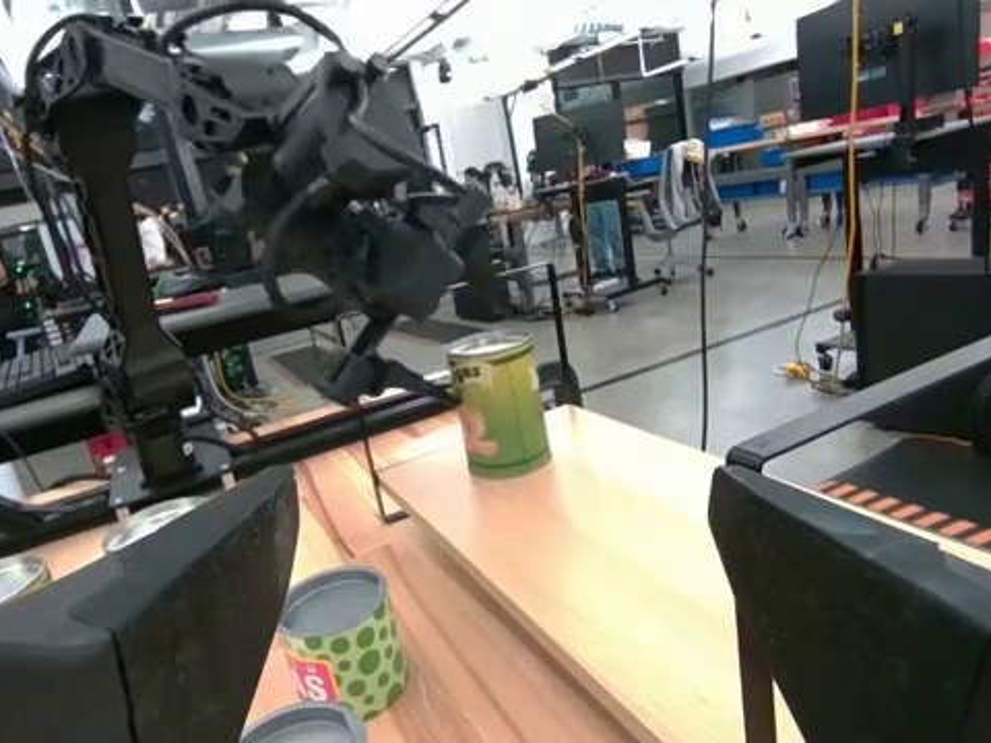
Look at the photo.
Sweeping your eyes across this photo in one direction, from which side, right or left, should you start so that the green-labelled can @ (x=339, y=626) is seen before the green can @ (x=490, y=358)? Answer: left
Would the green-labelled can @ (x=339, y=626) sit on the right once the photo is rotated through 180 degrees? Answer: yes
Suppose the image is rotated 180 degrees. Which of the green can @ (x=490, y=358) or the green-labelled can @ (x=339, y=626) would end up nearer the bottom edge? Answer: the green can
